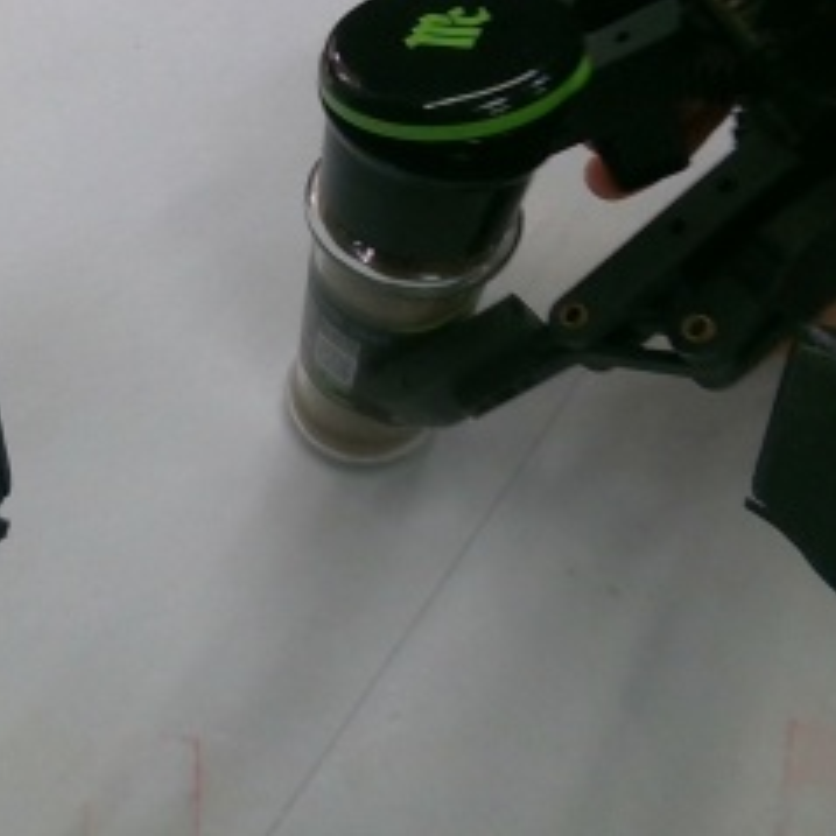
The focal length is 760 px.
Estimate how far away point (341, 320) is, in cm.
15.3
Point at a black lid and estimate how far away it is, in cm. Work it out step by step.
Location: (445, 68)
Edges: (323, 69), (589, 69)
Apparent size = 589 - 323 = 266 px
Physical size ≈ 4.0 cm
Distance = focal length · physical size / apparent size = 760 · 4.0 / 266 = 11.4 cm
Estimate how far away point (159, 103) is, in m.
0.265
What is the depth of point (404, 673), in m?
0.177
